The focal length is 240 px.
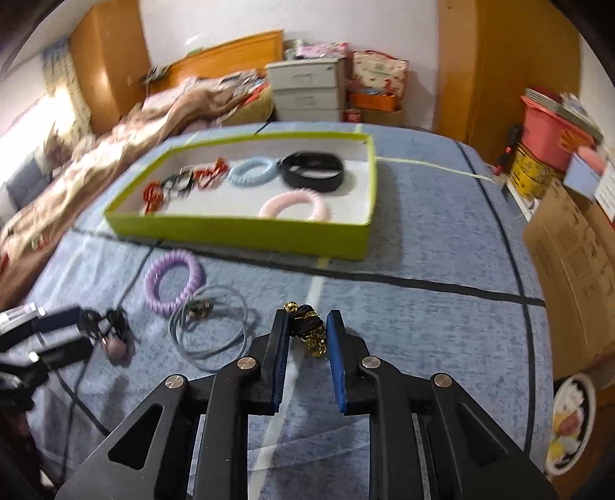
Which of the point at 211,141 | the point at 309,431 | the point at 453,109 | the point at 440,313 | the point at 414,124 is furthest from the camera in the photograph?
the point at 414,124

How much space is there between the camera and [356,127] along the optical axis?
309 mm

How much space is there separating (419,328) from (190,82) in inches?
83.89

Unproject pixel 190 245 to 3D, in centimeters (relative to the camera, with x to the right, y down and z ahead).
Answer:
(-9.7, -1.1, 18.1)

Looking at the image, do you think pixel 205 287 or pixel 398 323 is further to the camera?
pixel 205 287

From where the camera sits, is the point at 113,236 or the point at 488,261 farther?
the point at 113,236

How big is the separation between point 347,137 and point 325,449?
0.870ft

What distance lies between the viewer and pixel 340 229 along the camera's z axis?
0.451 feet

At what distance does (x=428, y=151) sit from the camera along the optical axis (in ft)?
0.825

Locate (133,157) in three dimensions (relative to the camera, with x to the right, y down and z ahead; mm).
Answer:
(-563, -330, 572)

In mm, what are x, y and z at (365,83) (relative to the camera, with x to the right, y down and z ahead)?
(372, -1095, 1149)

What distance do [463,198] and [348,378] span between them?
8.19 inches

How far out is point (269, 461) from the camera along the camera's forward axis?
0.273 ft

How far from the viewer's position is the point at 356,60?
1.054 m

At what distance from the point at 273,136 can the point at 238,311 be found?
0.204m

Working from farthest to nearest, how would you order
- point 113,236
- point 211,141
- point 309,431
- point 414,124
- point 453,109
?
1. point 414,124
2. point 453,109
3. point 211,141
4. point 113,236
5. point 309,431

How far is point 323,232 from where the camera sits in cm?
14.2

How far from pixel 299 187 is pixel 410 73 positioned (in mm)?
1638

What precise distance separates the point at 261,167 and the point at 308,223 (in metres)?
0.147

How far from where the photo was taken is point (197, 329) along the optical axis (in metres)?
0.135

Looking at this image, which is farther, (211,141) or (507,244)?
(211,141)

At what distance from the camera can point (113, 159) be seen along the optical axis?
66.1 cm

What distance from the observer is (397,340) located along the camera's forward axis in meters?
0.118
